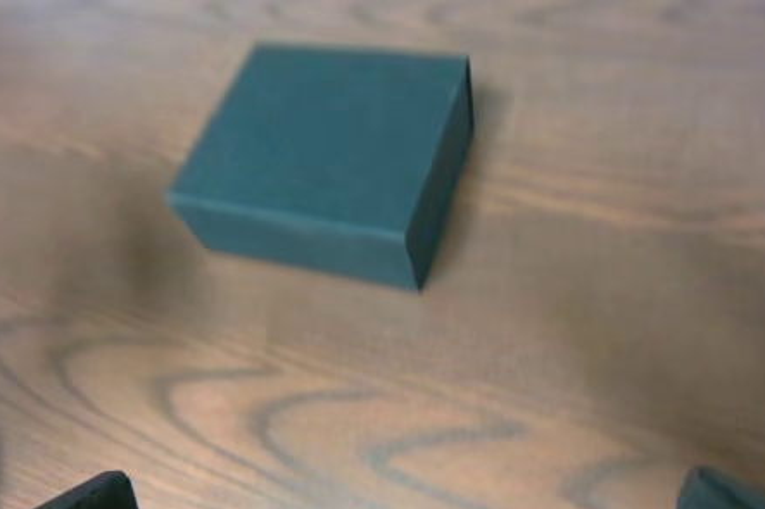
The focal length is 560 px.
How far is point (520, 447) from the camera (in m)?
0.386
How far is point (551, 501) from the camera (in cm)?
36.7
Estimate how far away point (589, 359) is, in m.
0.404
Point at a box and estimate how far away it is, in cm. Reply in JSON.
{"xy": [313, 188], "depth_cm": 41.3}
